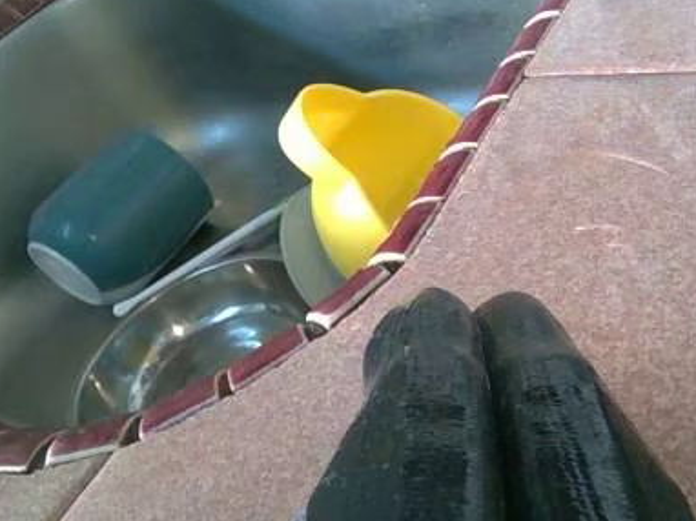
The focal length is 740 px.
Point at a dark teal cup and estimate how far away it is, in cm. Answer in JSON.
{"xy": [101, 237], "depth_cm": 42.9}
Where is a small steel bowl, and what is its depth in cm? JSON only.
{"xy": [214, 316], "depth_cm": 40.3}
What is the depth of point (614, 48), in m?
0.18
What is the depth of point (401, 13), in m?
0.42
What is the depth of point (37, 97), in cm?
47.8
